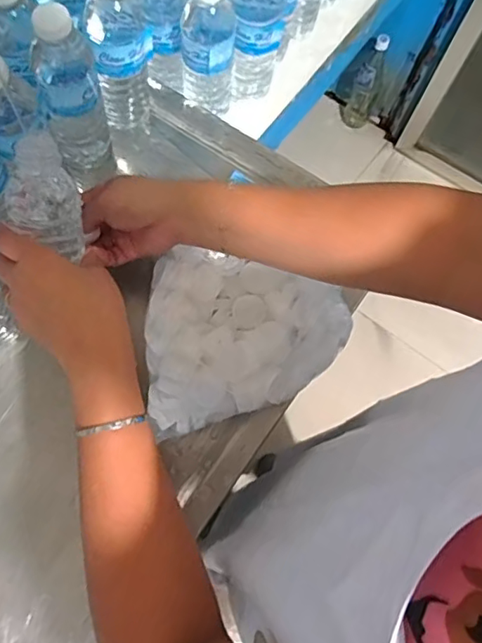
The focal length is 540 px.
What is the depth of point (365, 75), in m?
1.447
